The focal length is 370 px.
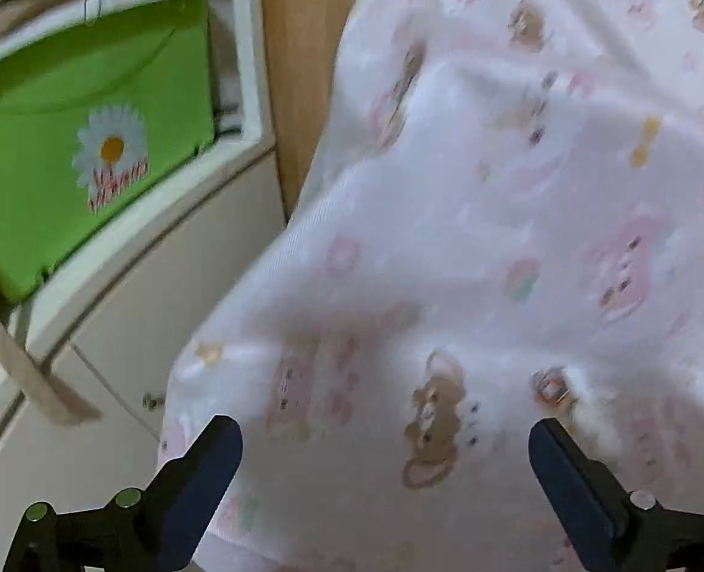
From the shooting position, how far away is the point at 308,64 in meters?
0.602

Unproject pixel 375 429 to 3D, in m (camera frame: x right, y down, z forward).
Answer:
(0.014, 0.090, 0.222)

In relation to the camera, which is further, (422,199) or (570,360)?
(570,360)

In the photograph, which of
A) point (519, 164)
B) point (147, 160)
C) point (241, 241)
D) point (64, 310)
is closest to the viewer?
point (519, 164)

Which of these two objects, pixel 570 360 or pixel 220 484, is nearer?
pixel 220 484

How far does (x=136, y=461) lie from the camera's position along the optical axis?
1.400 ft

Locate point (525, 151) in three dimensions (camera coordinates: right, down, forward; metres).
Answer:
(0.093, -0.076, 0.179)

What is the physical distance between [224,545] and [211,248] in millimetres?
415

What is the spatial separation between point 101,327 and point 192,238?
6.83 inches

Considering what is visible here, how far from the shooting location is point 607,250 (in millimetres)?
197

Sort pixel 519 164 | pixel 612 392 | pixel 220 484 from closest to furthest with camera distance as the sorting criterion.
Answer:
pixel 220 484
pixel 519 164
pixel 612 392

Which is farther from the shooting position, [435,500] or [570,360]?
[570,360]

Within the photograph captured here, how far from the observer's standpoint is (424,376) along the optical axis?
0.248 metres

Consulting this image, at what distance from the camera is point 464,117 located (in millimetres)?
173

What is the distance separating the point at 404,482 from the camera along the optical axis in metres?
0.195

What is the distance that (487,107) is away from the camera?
170mm

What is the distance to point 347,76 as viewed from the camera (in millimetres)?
221

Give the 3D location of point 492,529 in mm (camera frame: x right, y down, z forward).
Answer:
(78, 137, 167)

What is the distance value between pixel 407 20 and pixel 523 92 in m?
0.120

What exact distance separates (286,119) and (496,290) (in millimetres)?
620

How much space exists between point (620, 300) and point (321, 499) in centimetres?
23.5

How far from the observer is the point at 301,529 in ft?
0.577

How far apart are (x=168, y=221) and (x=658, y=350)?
0.527 metres
